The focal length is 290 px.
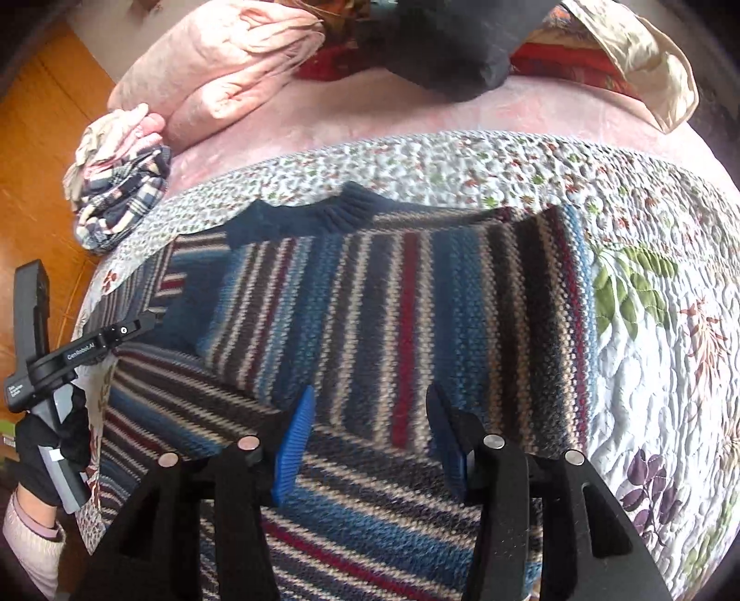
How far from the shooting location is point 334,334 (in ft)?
0.64

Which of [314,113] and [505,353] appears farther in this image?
[314,113]

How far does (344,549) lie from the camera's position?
0.450 ft

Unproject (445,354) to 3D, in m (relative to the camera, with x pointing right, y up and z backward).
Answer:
(0.045, -0.024, -0.165)

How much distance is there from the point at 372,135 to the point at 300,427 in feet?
1.19

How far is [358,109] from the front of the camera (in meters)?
0.37

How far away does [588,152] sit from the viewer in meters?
0.20

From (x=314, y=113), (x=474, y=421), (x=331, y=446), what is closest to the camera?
(x=474, y=421)

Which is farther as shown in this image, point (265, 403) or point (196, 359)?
point (196, 359)

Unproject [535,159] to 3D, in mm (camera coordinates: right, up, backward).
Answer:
(168, 158, -222)

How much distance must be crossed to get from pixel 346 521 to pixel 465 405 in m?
0.11

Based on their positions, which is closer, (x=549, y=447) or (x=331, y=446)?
(x=549, y=447)

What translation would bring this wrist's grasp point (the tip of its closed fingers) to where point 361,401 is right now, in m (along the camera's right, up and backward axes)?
(-0.007, -0.016, -0.038)

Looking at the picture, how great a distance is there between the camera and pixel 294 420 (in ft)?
0.30

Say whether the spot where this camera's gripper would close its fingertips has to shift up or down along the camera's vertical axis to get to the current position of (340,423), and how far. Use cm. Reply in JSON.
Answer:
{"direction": "down", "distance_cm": 3.0}

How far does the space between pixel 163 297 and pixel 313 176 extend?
0.25 m

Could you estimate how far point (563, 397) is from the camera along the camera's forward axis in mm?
116

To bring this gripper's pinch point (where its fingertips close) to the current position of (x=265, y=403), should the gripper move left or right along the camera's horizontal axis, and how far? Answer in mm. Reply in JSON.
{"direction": "left", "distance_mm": 77}

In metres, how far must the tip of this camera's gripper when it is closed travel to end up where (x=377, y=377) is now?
0.04

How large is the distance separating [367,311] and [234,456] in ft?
0.45

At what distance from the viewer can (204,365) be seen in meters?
0.23

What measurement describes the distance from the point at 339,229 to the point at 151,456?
12.35 inches

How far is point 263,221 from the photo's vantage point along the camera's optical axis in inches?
11.15

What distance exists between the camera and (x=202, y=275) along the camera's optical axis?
27.6 centimetres

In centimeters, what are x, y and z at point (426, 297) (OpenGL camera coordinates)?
(3.6, 1.1, -18.2)

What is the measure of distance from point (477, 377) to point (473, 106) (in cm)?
35.9

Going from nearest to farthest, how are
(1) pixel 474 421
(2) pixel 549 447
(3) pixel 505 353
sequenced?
1. (1) pixel 474 421
2. (2) pixel 549 447
3. (3) pixel 505 353
